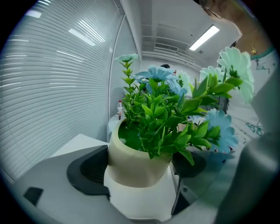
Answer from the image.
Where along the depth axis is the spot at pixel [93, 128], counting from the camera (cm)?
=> Approximately 62.5 cm.
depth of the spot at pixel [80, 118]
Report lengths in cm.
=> Approximately 44.6 cm.
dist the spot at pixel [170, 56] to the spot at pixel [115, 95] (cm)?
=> Approximately 287.1 cm.
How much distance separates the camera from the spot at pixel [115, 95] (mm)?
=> Approximately 999 mm.
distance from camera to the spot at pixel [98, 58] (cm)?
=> Approximately 46.5 cm.
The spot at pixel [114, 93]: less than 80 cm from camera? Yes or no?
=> No.
